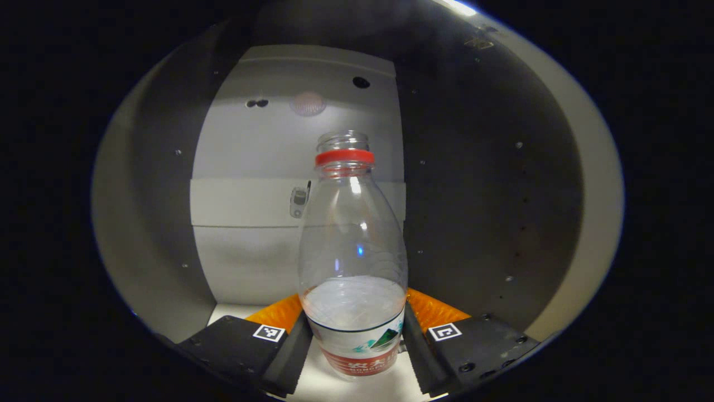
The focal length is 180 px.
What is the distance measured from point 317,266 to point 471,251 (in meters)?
0.19

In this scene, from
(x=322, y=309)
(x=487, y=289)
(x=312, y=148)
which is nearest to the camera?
(x=322, y=309)

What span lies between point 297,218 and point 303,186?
0.05m

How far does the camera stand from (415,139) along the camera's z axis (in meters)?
0.27

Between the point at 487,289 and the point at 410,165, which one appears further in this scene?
the point at 410,165

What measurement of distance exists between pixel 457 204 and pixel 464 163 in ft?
0.19

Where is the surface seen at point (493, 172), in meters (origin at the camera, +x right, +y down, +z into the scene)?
(0.148, -0.039, 0.148)

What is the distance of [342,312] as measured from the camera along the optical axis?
2.95 inches

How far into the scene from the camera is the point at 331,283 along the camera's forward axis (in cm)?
7.9

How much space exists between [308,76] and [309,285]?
35.5 centimetres

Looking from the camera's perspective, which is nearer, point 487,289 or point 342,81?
point 487,289

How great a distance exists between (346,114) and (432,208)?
8.72 inches

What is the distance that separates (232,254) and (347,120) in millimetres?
300

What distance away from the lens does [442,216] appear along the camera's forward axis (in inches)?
8.90

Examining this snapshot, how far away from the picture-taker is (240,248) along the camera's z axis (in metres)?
0.21

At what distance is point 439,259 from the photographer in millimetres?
227

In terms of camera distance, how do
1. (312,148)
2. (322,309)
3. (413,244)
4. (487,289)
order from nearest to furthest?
(322,309) → (487,289) → (312,148) → (413,244)

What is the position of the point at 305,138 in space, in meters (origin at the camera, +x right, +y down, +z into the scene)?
(-0.075, -0.111, 0.242)

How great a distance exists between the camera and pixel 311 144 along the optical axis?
24.6 centimetres

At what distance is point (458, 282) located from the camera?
0.612ft

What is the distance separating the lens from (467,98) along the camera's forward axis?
0.16 metres

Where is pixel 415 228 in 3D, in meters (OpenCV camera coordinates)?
(0.098, 0.047, 0.282)

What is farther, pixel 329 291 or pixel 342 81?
pixel 342 81
